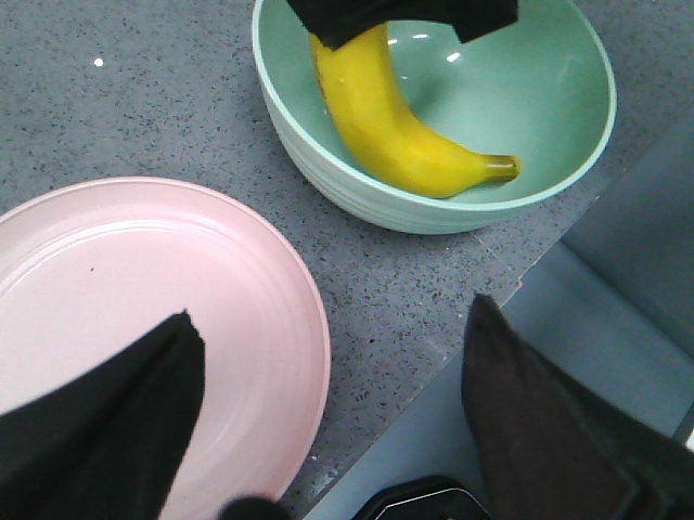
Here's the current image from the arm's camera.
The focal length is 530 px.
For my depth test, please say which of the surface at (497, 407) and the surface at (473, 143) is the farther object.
The surface at (473, 143)
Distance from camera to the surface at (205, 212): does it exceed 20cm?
Yes
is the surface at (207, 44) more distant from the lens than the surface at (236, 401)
Yes
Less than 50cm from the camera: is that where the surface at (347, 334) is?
Yes
